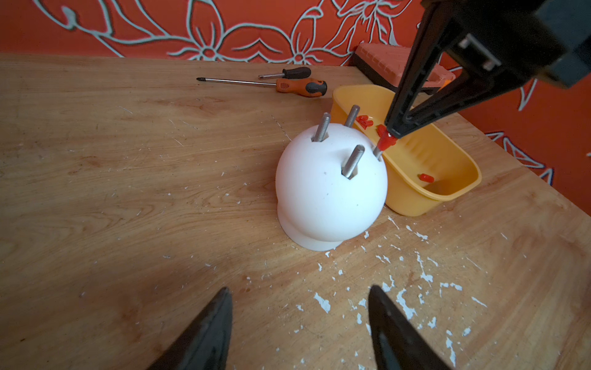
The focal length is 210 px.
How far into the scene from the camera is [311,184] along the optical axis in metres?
0.180

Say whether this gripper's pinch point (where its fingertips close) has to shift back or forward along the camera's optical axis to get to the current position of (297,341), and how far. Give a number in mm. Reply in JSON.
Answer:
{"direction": "forward", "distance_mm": 90}

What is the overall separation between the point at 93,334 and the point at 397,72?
26.06 inches

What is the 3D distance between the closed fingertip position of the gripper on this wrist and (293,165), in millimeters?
113

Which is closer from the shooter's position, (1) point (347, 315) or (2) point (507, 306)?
(1) point (347, 315)

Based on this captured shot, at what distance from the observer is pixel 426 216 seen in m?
0.319

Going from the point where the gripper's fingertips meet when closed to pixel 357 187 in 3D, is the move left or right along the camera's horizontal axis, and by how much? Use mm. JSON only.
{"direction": "right", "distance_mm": 50}

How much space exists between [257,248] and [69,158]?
9.33 inches

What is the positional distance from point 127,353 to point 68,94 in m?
0.337

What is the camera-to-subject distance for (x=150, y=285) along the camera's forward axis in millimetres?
184

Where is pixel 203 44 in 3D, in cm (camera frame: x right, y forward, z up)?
(-20.7, 44.6, 27.0)

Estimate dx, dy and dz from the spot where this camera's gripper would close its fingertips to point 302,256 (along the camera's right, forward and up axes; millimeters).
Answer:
(4, 138, -31)

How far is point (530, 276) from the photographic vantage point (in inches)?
11.70

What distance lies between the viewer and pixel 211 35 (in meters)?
0.443

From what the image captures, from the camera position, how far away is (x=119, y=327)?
6.40 inches

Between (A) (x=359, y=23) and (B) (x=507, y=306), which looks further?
(A) (x=359, y=23)

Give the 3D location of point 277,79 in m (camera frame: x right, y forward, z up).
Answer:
(-0.044, 0.424, 0.190)

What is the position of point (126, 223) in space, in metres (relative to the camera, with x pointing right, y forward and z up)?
(-0.175, 0.210, -0.042)

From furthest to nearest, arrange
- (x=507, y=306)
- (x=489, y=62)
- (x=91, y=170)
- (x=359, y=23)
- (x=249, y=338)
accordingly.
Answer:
(x=359, y=23) → (x=507, y=306) → (x=91, y=170) → (x=249, y=338) → (x=489, y=62)

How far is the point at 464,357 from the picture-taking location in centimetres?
21.0

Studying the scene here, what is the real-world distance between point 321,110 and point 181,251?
13.48 inches

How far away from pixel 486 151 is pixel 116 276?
0.710 meters

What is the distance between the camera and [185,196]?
243 millimetres

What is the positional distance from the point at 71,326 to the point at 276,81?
412 mm

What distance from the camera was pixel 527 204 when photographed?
407mm

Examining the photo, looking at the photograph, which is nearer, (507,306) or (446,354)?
(446,354)

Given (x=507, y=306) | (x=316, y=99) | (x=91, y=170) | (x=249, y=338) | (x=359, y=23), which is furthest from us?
(x=359, y=23)
